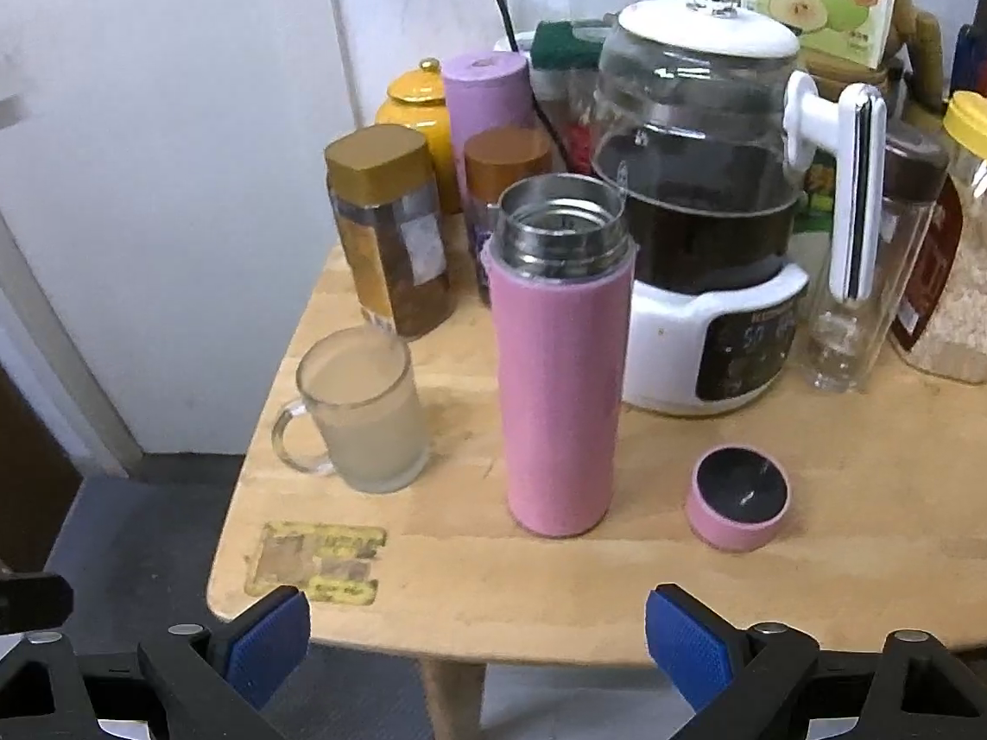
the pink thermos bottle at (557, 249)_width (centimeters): 5.7
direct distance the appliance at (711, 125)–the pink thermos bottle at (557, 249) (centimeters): 13.6
